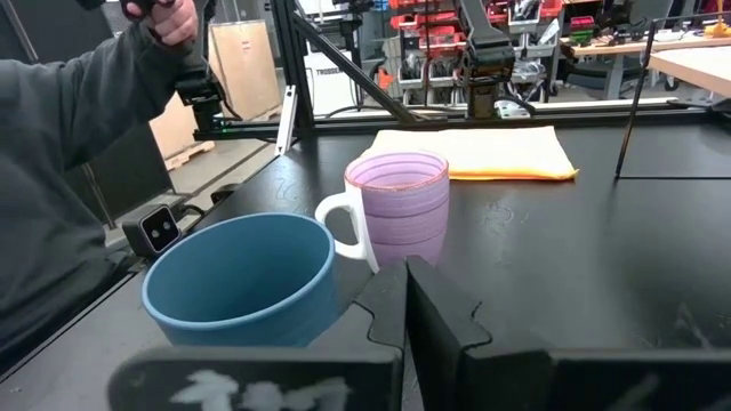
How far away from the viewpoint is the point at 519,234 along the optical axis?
0.38 m

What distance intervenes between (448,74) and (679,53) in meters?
2.02

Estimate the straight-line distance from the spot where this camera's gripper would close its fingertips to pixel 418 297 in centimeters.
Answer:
2.6

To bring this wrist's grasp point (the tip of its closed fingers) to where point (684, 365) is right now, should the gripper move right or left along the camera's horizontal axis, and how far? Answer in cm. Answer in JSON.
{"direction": "right", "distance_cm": 2.0}

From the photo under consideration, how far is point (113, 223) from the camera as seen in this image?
221.3 cm

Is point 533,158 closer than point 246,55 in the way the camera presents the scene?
Yes

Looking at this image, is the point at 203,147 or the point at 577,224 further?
the point at 203,147

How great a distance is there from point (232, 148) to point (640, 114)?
3381 millimetres

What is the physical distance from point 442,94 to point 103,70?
2037mm

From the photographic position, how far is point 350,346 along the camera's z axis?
0.06 m

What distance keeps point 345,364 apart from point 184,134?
3.53m

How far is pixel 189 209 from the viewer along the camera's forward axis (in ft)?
1.58

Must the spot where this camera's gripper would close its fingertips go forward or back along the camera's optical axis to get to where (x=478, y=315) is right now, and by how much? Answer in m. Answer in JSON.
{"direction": "back", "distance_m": 0.041}

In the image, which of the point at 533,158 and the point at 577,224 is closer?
the point at 577,224

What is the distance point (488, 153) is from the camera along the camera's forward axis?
1.799 feet

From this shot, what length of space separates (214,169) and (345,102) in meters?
1.34

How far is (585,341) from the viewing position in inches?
10.04

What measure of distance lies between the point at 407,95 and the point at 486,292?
2233 millimetres

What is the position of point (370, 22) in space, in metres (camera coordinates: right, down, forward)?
(0.029, -1.718, 3.417)

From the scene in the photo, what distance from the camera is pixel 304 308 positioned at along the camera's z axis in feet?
0.49

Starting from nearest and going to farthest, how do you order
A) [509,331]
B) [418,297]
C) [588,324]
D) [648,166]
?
[509,331]
[418,297]
[588,324]
[648,166]

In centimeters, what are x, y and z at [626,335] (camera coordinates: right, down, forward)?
(18.1, 8.9, 25.6)

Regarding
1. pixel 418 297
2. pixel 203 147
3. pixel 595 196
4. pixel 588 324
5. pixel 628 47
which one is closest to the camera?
pixel 418 297

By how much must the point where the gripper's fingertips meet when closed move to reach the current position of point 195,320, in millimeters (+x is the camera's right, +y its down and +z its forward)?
(-96, 38, 74)

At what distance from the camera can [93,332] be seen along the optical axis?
310 mm

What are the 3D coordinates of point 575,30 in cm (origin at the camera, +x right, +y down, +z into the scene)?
(124.2, -106.2, 219.4)

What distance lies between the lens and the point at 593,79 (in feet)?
7.74
